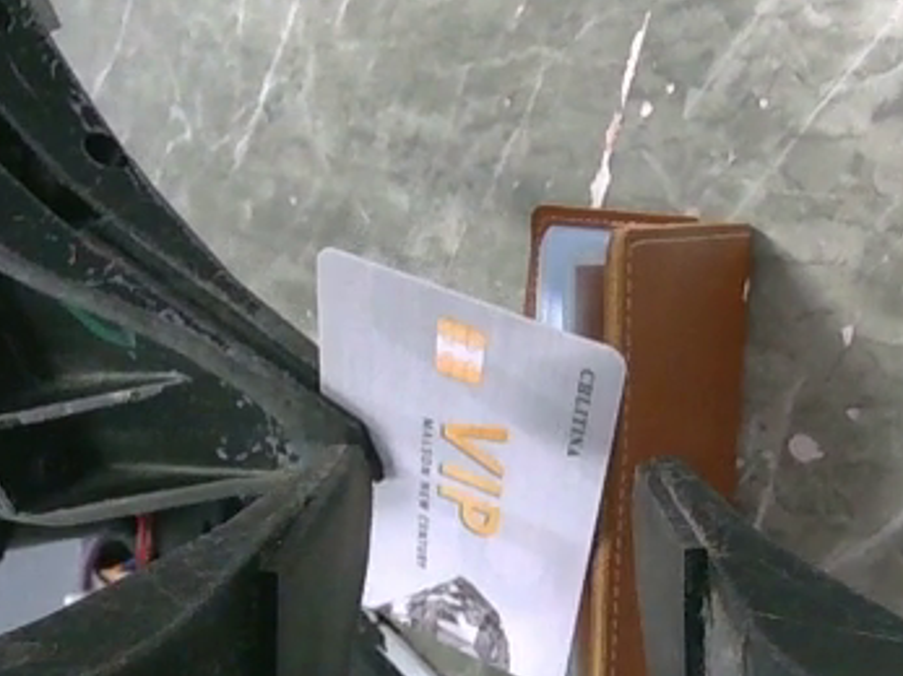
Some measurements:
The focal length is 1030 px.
claw tip to the pale VIP card distance - 0.018 metres
